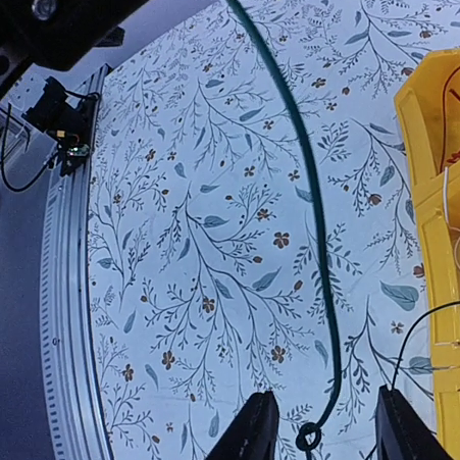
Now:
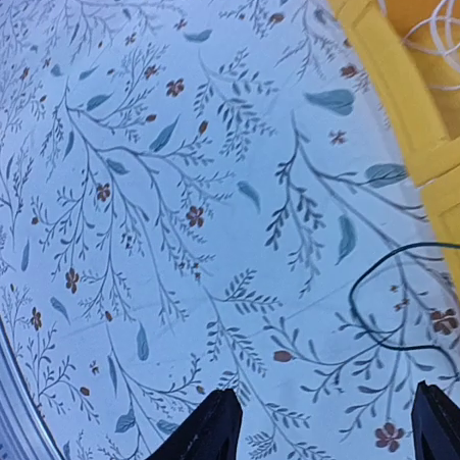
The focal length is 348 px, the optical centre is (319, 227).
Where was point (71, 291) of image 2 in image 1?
[166, 367]
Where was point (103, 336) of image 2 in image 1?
[184, 409]
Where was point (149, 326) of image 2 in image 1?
[223, 417]
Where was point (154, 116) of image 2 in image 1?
[260, 259]
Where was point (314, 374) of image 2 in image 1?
out of view
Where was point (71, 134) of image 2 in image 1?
[188, 241]
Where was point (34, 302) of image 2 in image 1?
[129, 360]
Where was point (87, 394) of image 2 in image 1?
[157, 441]
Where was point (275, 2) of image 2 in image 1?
[376, 181]
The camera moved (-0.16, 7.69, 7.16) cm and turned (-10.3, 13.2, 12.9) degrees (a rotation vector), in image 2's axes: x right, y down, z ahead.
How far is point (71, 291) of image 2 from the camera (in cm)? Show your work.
Same point in image 1: (166, 367)
Lens distortion: too large to triangulate
Estimated depth ≈ 22.0 cm
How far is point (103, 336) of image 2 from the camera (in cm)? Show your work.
Same point in image 1: (184, 409)
Lens distortion: too large to triangulate
Estimated depth ≈ 21.0 cm
